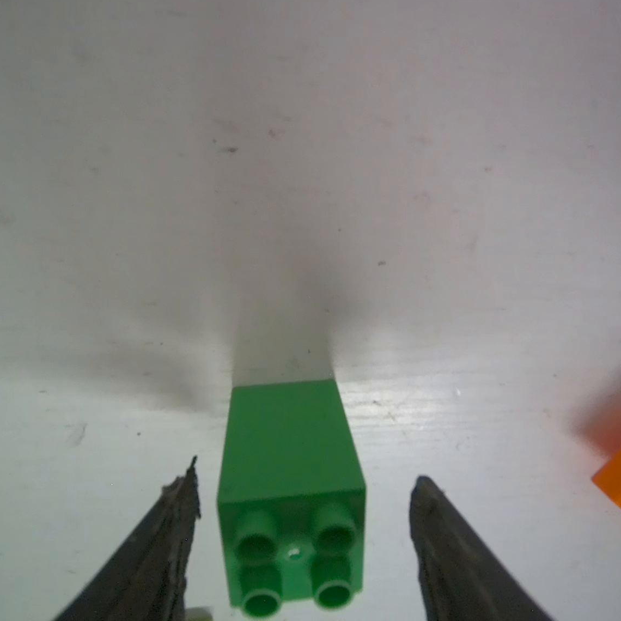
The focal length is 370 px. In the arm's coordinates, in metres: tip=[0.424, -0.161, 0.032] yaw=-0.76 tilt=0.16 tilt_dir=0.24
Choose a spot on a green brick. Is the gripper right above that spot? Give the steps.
Green brick: at (285, 443)
Going straight down, the gripper lands at: (304, 496)
Gap right in the image ≈ -0.005 m
Gap up in the image ≈ 0.016 m
Image right, in the arm's axes = (cos(yaw), sin(yaw)) = (cos(-0.76), sin(-0.76)) = (0.725, -0.689)
Image up, in the arm's axes = (-sin(yaw), cos(yaw)) = (0.689, 0.725)
Move = gap right × image right + gap up × image up = -0.005 × (0.725, -0.689) + 0.016 × (0.689, 0.725) = (0.007, 0.015) m
New position = tip + move = (0.424, -0.161) + (0.007, 0.015) = (0.431, -0.146) m
Length of the move = √(0.007² + 0.015²) = 0.017 m
Lined up (within 0.02 m)? 0.017 < 0.02, so yes
